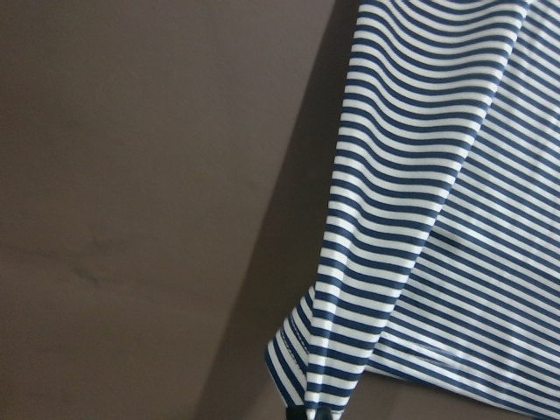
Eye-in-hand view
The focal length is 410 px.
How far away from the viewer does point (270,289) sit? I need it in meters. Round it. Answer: 0.20 meters
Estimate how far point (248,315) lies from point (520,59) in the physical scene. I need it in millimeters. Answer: 205 millimeters
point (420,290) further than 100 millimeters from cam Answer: yep
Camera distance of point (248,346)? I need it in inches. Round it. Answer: 8 inches
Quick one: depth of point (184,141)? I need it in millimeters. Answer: 189 millimeters
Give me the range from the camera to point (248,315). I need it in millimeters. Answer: 198 millimeters
